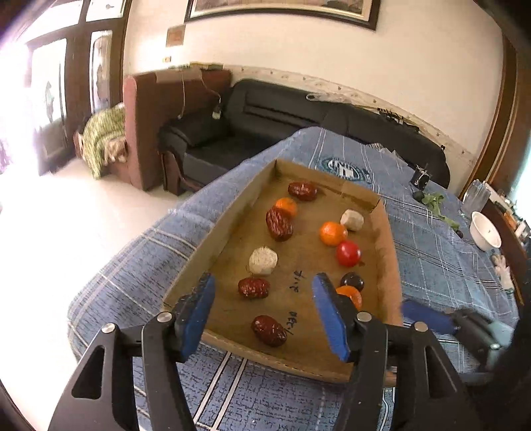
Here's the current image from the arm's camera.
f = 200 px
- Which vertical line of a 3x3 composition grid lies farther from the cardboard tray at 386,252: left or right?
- Left.
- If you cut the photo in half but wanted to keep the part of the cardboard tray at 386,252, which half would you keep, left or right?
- Right.
